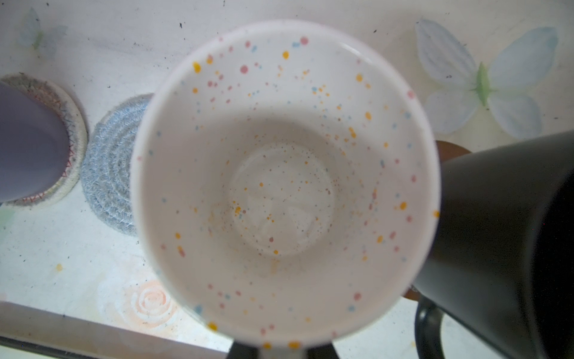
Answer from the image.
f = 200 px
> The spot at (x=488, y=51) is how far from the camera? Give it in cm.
15.6 cm
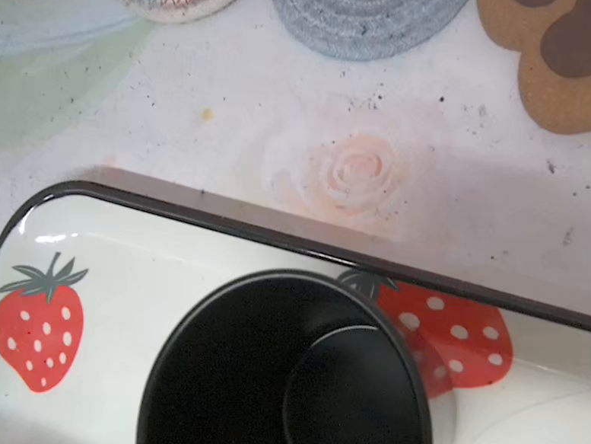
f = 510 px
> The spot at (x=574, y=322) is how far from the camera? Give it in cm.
17.9 cm
